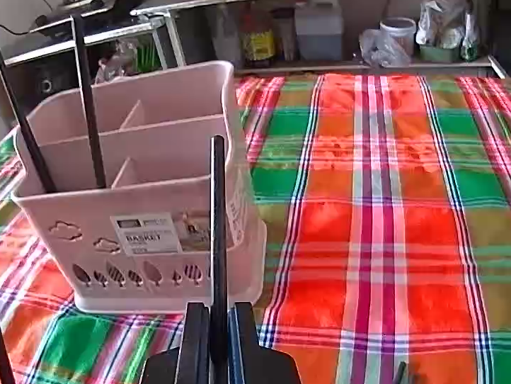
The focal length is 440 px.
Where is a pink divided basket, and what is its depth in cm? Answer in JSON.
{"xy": [128, 244], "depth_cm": 27.0}
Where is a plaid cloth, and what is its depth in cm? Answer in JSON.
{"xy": [442, 232], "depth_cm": 29.9}
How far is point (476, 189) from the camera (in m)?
0.324
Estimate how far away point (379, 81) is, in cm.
51.7
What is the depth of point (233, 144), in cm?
25.1
